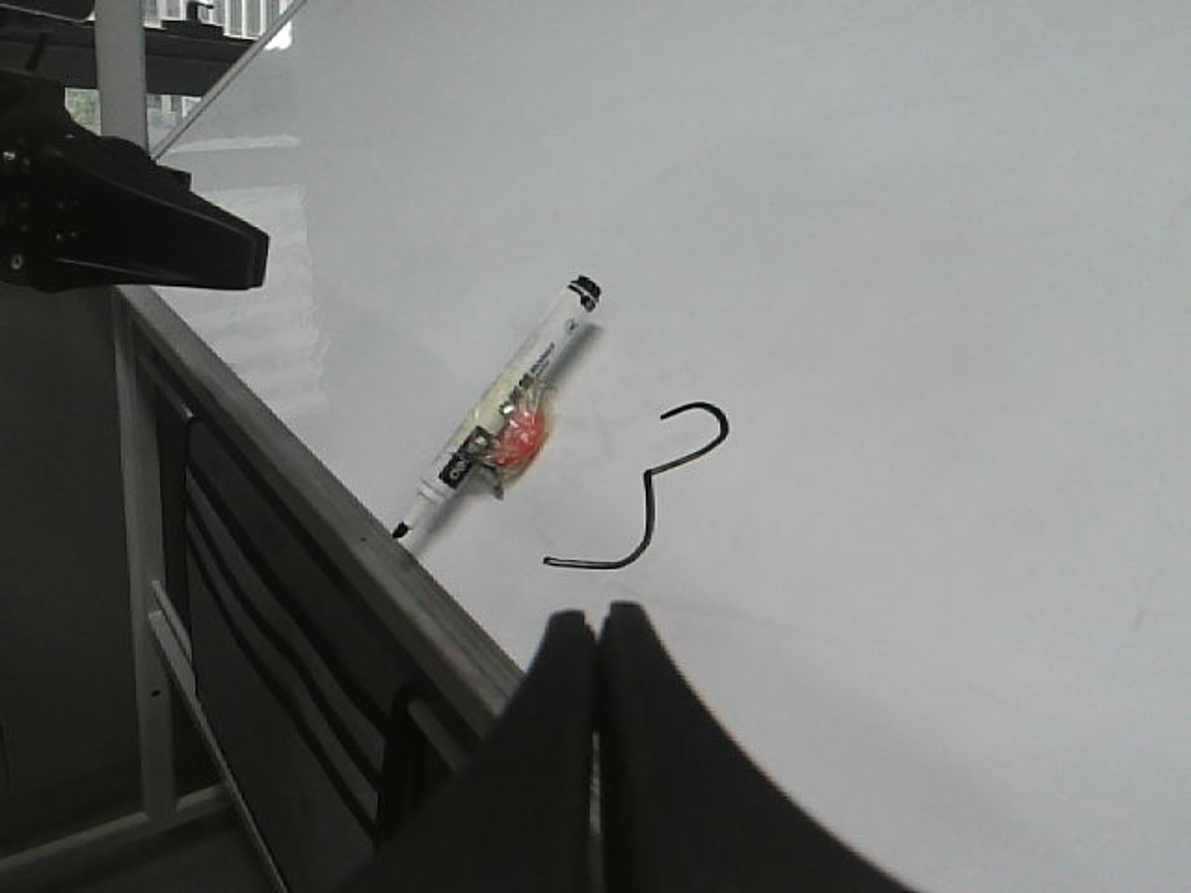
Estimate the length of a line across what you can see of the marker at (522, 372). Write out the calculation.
Real span ~ 13.8 cm
Edge pixels: (397, 537), (593, 281)
Span in pixels = sqrt((593 - 397)**2 + (537 - 281)**2) = 322 px
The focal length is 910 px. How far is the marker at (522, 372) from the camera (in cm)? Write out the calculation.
Depth = focal length * real span / span in pixels = 910 * 13.8 / 322 = 39.0 cm
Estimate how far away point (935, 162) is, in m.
0.369
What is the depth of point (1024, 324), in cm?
31.1
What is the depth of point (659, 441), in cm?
36.6
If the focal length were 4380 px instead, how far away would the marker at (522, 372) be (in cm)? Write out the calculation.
Depth = focal length * real span / span in pixels = 4380 * 13.8 / 322 = 187.7 cm
